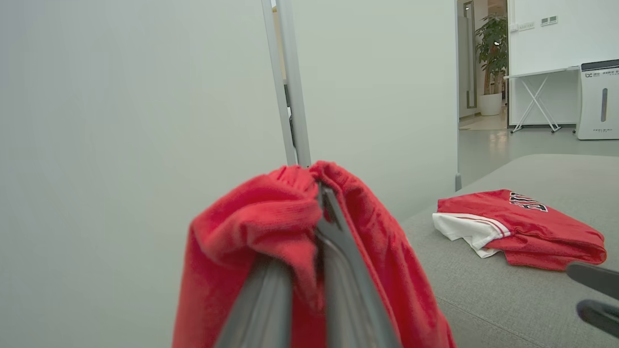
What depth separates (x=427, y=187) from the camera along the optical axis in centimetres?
122.9

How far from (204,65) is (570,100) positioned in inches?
145.58

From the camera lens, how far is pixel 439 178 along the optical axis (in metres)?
1.281

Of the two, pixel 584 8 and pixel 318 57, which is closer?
pixel 318 57

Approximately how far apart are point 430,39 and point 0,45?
1.262m

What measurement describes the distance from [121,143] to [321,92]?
1.737 ft

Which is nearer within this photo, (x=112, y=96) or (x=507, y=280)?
(x=507, y=280)

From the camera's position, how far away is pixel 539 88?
3030mm

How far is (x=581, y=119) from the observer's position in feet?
8.053

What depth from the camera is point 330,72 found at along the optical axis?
82.8 cm

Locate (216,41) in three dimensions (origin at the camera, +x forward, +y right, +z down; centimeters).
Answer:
(62.2, -21.0, -30.2)

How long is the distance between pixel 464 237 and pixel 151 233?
0.640 meters

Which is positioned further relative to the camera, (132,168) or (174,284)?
(174,284)

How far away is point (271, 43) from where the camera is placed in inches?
27.88

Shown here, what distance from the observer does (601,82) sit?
224.9cm

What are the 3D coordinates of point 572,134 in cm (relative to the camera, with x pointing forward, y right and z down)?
(284.7, 271.4, -41.3)

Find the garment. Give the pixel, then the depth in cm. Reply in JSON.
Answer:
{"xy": [520, 228], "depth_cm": 48.2}

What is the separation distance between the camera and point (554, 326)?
0.359 m
